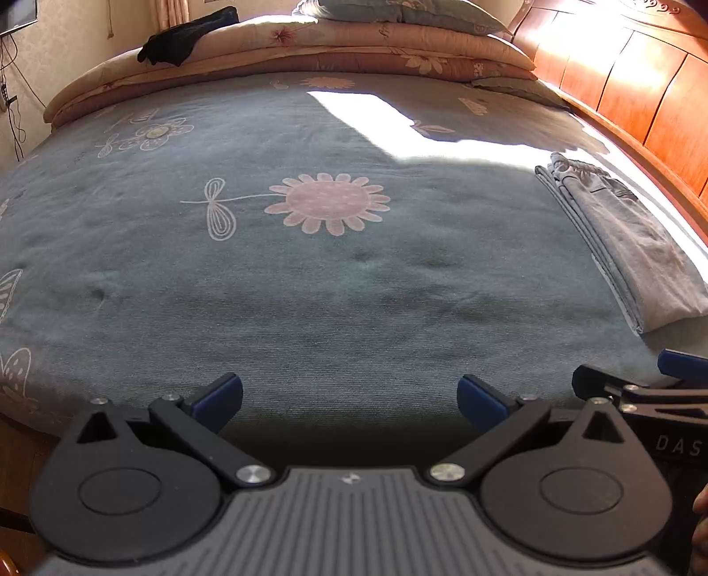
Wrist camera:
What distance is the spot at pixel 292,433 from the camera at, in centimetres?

21.8 cm

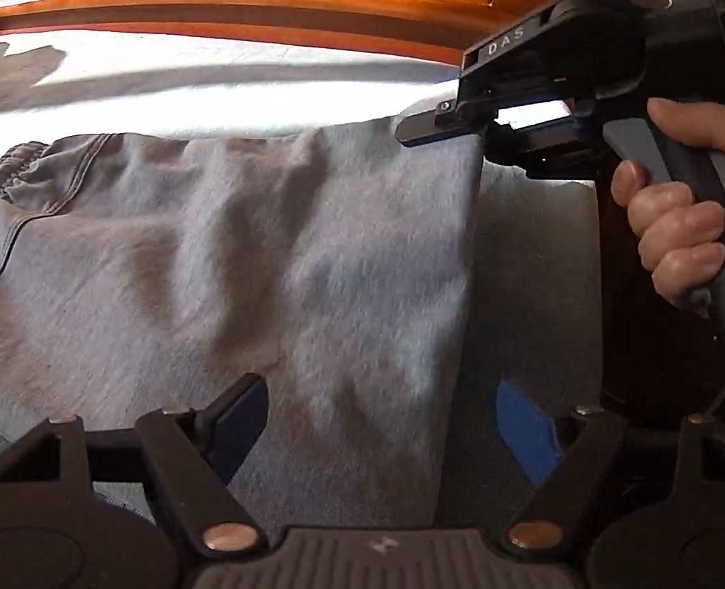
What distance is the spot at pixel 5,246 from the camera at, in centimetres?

24.1 cm

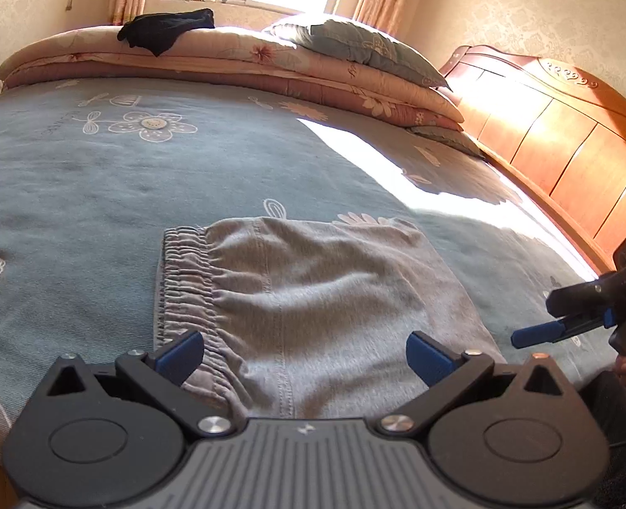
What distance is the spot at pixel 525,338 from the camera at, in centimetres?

24.2 cm

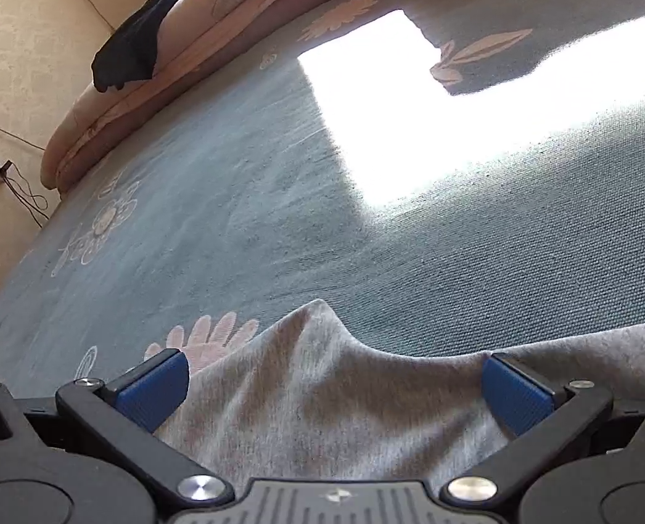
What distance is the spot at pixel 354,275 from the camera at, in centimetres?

24.4 cm

